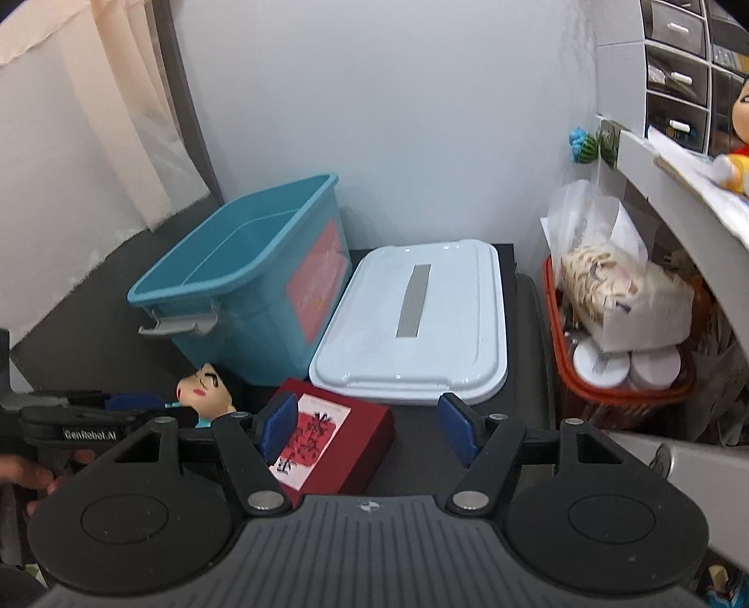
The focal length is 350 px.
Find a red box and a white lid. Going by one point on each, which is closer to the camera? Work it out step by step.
Red box: at (347, 465), depth ≈ 23.5 cm
White lid: at (456, 351), depth ≈ 32.4 cm
Comparison: 23.5 < 32.4
Closer to the camera: red box
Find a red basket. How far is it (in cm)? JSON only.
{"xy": [625, 414], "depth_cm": 23.9}
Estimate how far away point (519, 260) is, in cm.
49.4
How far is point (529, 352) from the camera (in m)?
0.385
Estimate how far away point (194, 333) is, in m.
0.267
